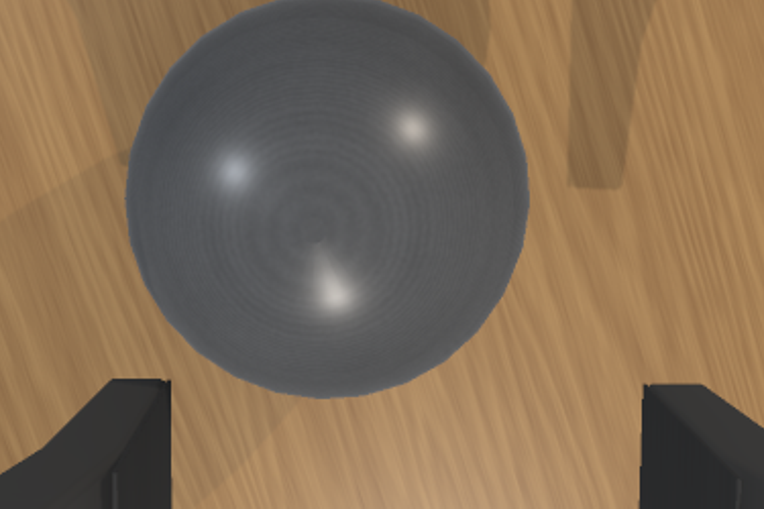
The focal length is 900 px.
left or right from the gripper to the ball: left
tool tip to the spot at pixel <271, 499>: 0.066 m
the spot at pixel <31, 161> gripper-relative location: 0.075 m to the left, 0.040 m up, 0.052 m forward
